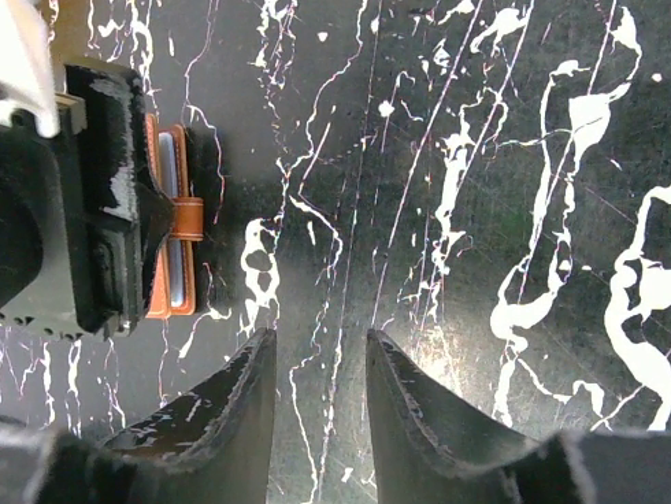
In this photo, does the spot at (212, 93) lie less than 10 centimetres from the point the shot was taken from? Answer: nope
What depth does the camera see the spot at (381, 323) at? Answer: 23.5 centimetres
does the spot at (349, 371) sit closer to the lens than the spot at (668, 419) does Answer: nope
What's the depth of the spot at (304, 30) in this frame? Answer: 25.3 centimetres
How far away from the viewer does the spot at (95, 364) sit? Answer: 35.1 centimetres
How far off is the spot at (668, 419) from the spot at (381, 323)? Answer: 11.1 centimetres
